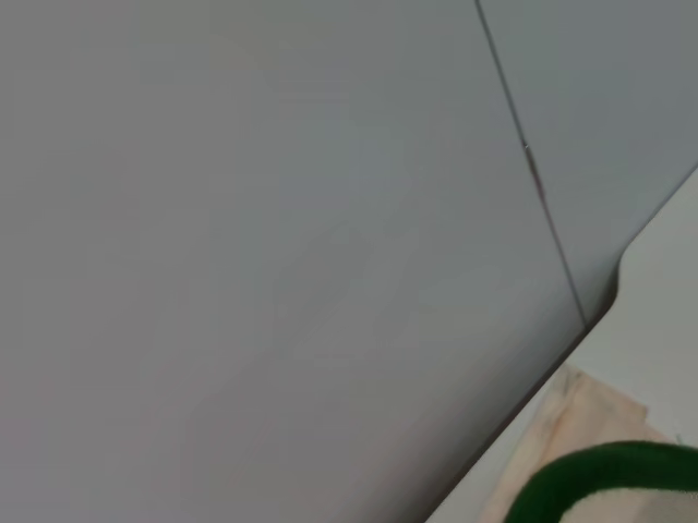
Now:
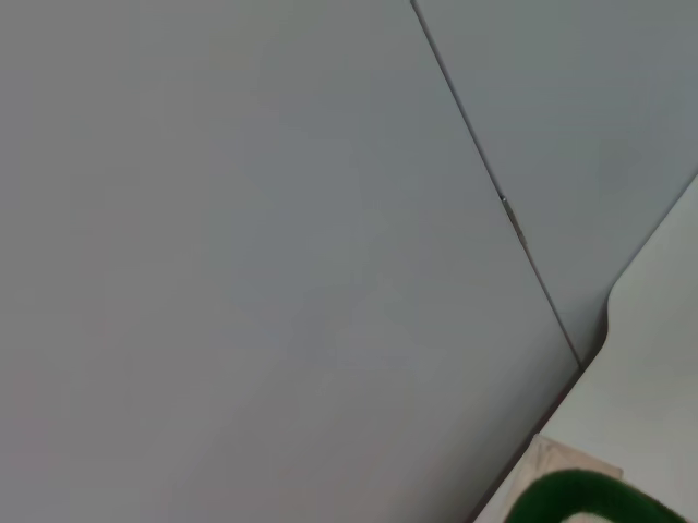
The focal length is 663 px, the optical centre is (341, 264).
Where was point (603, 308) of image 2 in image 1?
[613, 273]
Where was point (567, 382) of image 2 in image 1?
[571, 344]
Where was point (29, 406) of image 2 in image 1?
[37, 310]
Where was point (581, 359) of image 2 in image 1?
[588, 319]
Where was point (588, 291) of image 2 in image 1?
[600, 252]
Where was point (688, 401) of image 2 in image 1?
[695, 365]
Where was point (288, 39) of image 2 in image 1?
out of view
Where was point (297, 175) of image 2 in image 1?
[321, 98]
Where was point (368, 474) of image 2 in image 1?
[368, 416]
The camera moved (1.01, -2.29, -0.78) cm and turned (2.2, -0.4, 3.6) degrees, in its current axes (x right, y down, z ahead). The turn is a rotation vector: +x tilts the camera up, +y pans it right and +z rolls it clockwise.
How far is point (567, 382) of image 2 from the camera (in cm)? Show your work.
Same point in image 1: (571, 344)
Lens distortion: small
With the camera's turn undone = (571, 344) rotated by (-2.2, 0.4, -3.6) degrees = (583, 355)
Shift in y = 355 - 382 = -27 px
Pixels from centre = 355 - 264 = 91 px
Depth = (focal length * move down - pixels from centre * move ahead) / shift = (663 * (-2.29) - 91 * (-0.78)) / (-27) = (-1518.27 - (-70.98)) / (-27) = -1447.29 / (-27) = 53.6 cm
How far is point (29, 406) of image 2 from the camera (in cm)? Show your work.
Same point in image 1: (37, 310)
Lens distortion: small
With the camera's turn undone = (37, 310) rotated by (-2.2, 0.4, -3.6) degrees = (46, 354)
Shift in y = 354 - 406 = -52 px
Pixels from centre = 354 - 264 = 90 px
Depth = (focal length * move down - pixels from centre * move ahead) / shift = (663 * (-2.29) - 90 * (-0.78)) / (-52) = (-1518.27 - (-70.2)) / (-52) = -1448.07 / (-52) = 27.8 cm
